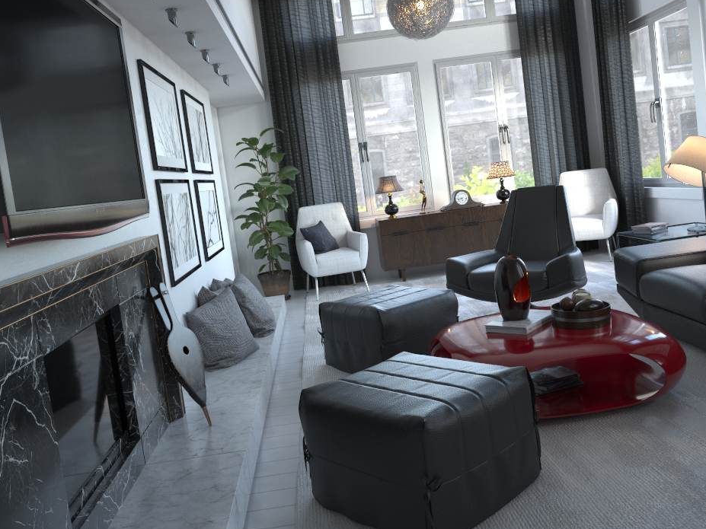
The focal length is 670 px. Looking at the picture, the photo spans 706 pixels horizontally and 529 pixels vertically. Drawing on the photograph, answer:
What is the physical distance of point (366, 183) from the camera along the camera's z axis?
22.0ft

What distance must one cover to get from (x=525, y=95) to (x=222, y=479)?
17.8 feet

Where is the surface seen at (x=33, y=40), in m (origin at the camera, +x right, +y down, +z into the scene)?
(-0.77, -0.54, 1.59)

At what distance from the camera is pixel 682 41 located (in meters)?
5.30

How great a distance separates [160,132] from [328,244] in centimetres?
294

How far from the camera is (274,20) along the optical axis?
6378mm

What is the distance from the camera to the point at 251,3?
6431 millimetres

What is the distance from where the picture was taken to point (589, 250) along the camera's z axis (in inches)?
267

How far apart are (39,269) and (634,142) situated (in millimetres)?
5543

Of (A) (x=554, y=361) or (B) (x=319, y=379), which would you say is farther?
(B) (x=319, y=379)

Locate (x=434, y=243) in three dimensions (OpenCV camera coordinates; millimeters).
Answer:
(763, -195, 6342)

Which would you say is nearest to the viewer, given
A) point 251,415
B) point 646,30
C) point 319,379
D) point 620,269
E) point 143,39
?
point 251,415

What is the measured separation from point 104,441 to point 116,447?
0.10 m

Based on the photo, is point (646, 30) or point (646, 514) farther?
point (646, 30)

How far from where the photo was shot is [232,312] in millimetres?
3685

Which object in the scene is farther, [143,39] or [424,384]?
[143,39]

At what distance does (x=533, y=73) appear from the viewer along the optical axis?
6.55m

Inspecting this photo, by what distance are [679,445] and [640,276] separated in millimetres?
1553

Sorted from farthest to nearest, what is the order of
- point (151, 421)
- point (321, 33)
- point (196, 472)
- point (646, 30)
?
point (321, 33) > point (646, 30) > point (151, 421) > point (196, 472)

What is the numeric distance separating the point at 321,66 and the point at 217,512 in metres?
5.17

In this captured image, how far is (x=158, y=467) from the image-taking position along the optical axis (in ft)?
7.64

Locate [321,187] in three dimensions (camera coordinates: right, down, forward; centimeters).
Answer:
(-31, -75, 658)

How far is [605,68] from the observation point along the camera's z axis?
635 centimetres
